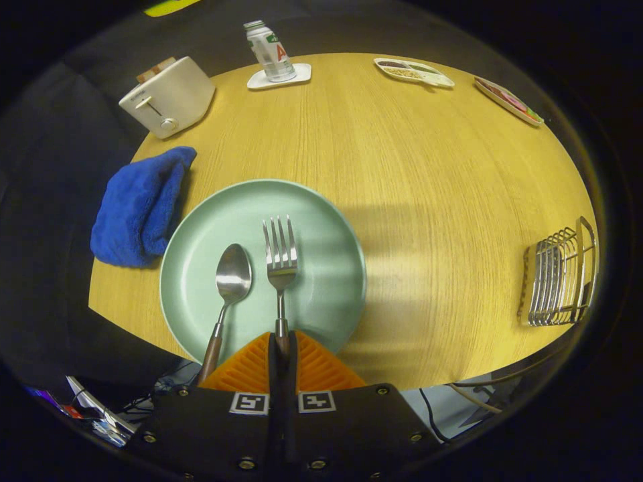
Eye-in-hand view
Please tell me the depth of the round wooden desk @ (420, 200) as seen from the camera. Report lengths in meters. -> Around 0.202 meters.
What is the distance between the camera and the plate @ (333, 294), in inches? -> 6.9 inches.
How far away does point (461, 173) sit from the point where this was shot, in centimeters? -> It's 20.9 centimeters away.
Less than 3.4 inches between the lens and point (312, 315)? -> no
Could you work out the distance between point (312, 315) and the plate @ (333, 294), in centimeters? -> roughly 2.7 centimeters
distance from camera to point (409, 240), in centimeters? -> The depth is 18.9 centimeters.
